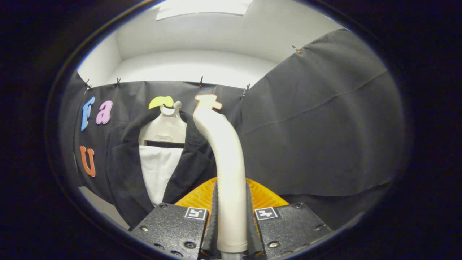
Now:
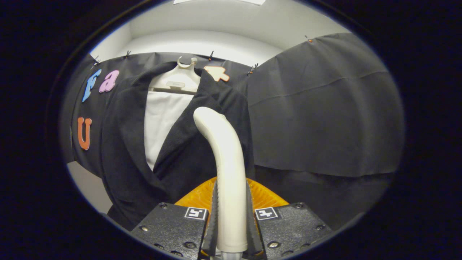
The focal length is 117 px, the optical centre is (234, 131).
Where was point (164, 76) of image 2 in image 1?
[150, 126]
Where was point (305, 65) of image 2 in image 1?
[296, 84]
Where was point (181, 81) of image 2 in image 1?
[168, 135]
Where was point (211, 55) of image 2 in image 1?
[201, 80]
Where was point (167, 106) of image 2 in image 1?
[160, 162]
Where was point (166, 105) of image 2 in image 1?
[159, 162]
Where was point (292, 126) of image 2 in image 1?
[288, 154]
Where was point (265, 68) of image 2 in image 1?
[256, 91]
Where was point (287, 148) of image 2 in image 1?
[286, 176]
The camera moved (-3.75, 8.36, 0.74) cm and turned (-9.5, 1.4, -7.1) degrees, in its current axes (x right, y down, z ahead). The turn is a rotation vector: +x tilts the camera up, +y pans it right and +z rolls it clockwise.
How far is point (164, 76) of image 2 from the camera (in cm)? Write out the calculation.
In image 1: (150, 126)
Lens distortion: too large to triangulate
Depth by eye ≈ 23.2 cm
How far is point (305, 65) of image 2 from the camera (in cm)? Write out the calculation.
In image 1: (296, 84)
Lens distortion: too large to triangulate
Depth by eye ≈ 35.8 cm
